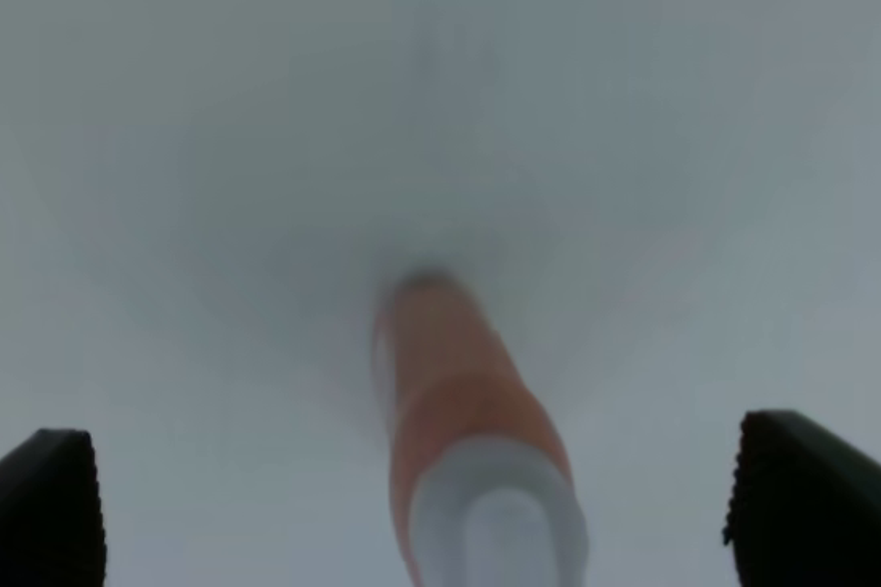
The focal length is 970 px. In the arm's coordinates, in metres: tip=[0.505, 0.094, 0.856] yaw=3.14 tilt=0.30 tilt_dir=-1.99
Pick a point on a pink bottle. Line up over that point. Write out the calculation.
Pink bottle: pixel (464, 435)
Where the gripper would land: (351, 265)
Gap right in the picture ≈ 0.010 m
Gap up in the picture ≈ -0.010 m
Picture right, in the arm's axes = (cos(yaw), sin(yaw)) = (cos(3.14), sin(3.14)) = (-1.000, 0.002)
Picture up, in the arm's axes = (-sin(yaw), cos(yaw)) = (-0.002, -1.000)
Move = gap right × picture right + gap up × picture up = 0.010 × (-1.000, 0.002) + (-0.010) × (-0.002, -1.000) = (-0.010, 0.010) m
Goal = tip + move = (0.505, 0.094) + (-0.010, 0.010) = (0.495, 0.104) m
Length of the move = √((-0.010)² + 0.010²) = 0.014 m
Lined up to begin with (within 0.02 m)? 0.014 < 0.02, so yes
